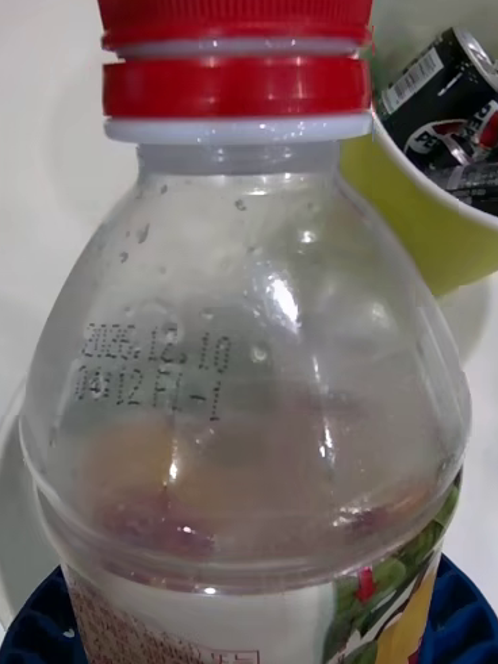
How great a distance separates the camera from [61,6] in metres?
0.537

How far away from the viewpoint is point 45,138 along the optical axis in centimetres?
50.4

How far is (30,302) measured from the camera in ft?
1.537

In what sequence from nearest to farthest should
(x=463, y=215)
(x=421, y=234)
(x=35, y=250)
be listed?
(x=463, y=215) → (x=421, y=234) → (x=35, y=250)

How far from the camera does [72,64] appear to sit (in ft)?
1.717

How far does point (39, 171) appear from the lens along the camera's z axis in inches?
19.54

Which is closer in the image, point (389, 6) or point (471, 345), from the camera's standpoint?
point (389, 6)

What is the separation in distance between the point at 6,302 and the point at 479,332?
0.428m

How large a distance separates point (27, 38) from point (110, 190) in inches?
6.75

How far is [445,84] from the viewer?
344 mm

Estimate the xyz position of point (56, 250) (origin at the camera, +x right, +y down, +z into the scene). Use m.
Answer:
(-0.170, -0.071, 0.481)

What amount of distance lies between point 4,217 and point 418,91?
13.99 inches

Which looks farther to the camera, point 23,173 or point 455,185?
point 23,173

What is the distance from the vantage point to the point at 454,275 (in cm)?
36.9

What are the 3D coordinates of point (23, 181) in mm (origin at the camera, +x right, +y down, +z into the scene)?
(-202, -134, 493)

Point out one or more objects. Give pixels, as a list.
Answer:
- plastic bottle (244, 413)

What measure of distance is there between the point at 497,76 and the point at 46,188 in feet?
1.222

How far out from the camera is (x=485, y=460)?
46.8 cm
